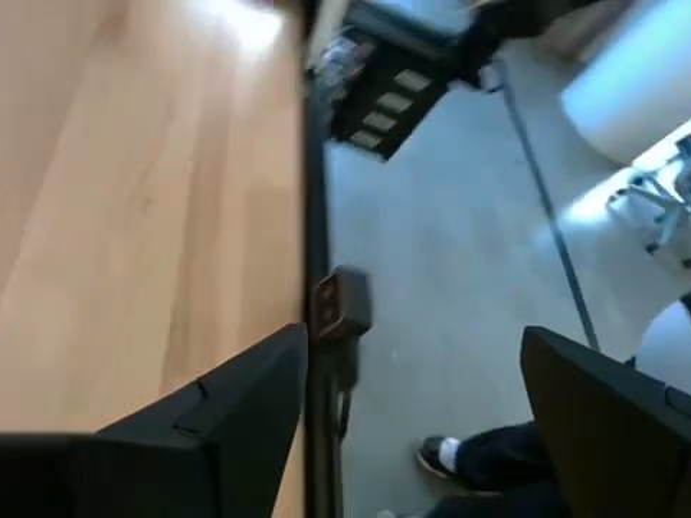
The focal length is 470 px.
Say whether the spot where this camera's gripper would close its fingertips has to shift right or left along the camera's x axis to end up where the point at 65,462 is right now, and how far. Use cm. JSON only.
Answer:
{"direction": "left", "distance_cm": 3.7}

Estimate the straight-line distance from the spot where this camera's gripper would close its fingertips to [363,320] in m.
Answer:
0.224

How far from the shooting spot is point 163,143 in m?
0.393

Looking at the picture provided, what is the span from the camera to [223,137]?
42.8cm

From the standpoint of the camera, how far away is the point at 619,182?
300.5 centimetres

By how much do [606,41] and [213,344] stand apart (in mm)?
3941

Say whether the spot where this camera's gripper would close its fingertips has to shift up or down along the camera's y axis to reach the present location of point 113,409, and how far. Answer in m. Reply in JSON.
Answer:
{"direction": "down", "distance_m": 0.069}

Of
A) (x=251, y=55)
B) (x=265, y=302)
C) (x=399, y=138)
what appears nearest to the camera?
(x=265, y=302)

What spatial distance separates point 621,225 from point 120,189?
296.3 cm

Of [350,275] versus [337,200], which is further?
[337,200]

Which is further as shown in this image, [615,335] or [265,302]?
[615,335]

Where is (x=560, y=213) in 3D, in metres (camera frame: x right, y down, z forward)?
(1.142, -0.241, 2.411)

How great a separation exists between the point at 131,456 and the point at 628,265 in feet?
9.564

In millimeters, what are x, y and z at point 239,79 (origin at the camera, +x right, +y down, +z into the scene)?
(-106, -181, 476)

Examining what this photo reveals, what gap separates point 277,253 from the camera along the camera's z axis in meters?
0.393

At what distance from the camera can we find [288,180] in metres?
0.440

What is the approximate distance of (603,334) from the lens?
2038mm

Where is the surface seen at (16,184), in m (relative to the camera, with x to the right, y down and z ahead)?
(-0.219, -0.049, 0.320)

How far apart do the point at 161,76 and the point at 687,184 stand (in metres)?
3.230

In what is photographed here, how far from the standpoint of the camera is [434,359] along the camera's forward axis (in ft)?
4.942

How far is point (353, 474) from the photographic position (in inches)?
47.00

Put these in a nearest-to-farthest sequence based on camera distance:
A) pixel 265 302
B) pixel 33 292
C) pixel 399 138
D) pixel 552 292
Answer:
pixel 33 292
pixel 265 302
pixel 399 138
pixel 552 292

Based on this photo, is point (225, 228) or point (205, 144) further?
point (205, 144)

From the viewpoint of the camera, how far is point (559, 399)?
0.086 metres

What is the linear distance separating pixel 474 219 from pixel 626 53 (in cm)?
184.8

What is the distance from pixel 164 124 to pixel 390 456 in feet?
3.665

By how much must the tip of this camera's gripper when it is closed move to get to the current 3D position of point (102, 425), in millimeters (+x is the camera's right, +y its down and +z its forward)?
(-156, 76, 166)
